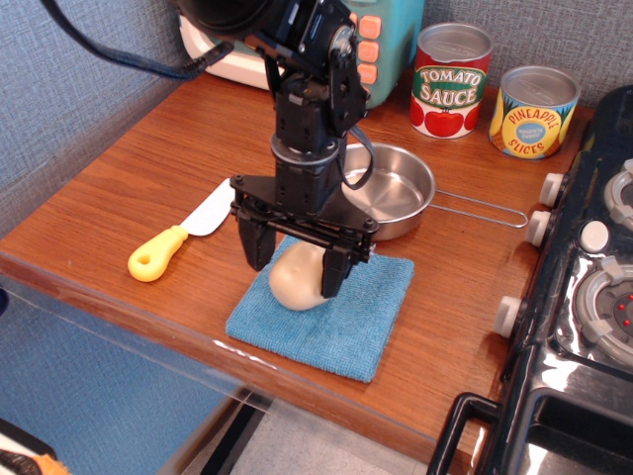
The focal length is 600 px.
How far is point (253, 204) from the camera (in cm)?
39.3
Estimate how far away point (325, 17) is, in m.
0.276
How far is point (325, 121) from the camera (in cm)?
32.7
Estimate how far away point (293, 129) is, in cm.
33.3
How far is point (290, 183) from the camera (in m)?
0.359
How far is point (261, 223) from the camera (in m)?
0.401
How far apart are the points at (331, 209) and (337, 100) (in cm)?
8.4
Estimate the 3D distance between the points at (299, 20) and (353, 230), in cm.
13.6
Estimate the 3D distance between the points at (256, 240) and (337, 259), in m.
0.060
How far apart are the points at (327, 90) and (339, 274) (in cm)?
11.9
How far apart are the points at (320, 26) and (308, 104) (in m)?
0.050
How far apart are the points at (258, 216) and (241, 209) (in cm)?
1.2
